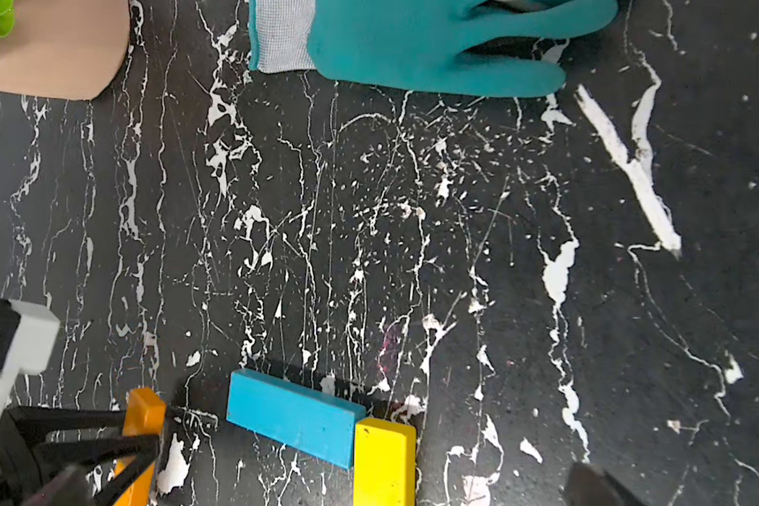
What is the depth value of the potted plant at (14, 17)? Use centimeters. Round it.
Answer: 32 centimeters
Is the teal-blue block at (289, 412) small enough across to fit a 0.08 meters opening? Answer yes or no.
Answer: yes
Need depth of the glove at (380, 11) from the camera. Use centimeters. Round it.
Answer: 27 centimeters
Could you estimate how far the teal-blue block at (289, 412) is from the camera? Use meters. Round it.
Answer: 0.29 meters
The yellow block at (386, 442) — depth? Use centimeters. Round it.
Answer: 25 centimeters
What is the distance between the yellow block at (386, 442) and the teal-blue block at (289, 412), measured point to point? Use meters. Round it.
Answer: 0.06 meters
